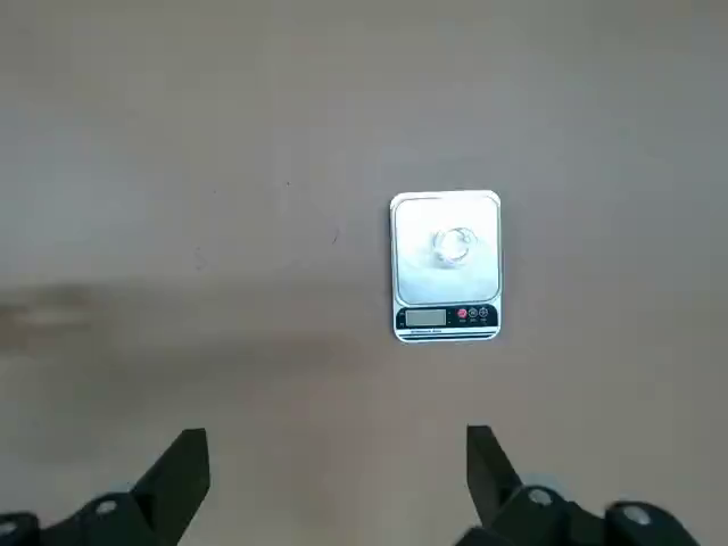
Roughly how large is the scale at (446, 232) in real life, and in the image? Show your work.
Actual span ≈ 20.2 cm
Opposite edges: (444, 191), (448, 340)
Apparent span = sqrt((448 - 444)^2 + (340 - 191)^2) = 149 px
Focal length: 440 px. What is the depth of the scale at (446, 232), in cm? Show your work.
Distance = focal length * actual span / apparent span = 440 * 20.2 / 149 = 59.7 cm
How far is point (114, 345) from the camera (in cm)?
63.0
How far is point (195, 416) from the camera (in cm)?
64.1
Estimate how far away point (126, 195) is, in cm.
60.6
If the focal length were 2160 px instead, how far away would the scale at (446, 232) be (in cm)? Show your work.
Distance = focal length * actual span / apparent span = 2160 * 20.2 / 149 = 292.8 cm
